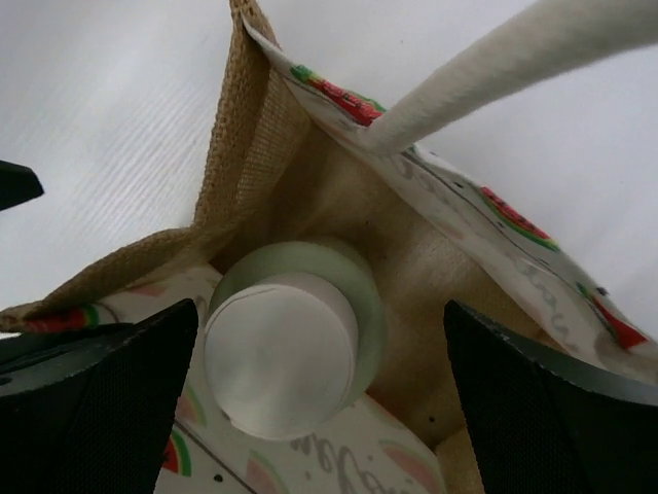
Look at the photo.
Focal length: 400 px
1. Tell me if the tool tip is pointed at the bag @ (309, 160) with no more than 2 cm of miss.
No
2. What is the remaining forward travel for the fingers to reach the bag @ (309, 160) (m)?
About 0.135 m
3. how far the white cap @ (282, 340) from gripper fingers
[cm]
About 3.4 cm
